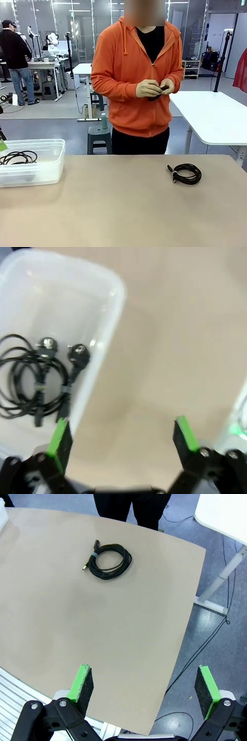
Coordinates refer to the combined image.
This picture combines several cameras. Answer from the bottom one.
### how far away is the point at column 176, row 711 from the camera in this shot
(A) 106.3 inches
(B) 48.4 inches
(B)

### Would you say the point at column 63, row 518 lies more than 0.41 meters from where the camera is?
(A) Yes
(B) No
(A)

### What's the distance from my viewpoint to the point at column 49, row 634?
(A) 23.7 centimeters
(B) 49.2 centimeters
(B)

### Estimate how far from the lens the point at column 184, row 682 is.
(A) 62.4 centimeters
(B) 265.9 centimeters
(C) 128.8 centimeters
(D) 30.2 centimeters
(C)

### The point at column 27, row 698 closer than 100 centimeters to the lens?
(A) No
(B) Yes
(B)

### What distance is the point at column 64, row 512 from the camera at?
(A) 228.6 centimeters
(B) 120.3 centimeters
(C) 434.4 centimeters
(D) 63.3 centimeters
(D)

